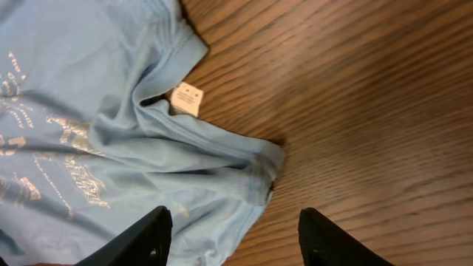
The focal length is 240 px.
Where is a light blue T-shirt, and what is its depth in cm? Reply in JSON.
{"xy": [106, 159], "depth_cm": 26.2}
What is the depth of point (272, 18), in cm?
14.9
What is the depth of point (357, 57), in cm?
13.9
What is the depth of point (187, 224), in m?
0.253
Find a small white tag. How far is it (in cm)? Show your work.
Position in the image: (188, 95)
Edge pixels: (182, 113), (190, 85)
Size in the image = sqrt((190 - 182)**2 + (113 - 85)**2) = 29 px
Real size ~ 2.5 cm
Distance from the camera = focal length * real size / size in the image = 240 * 2.5 / 29 = 20.7 cm
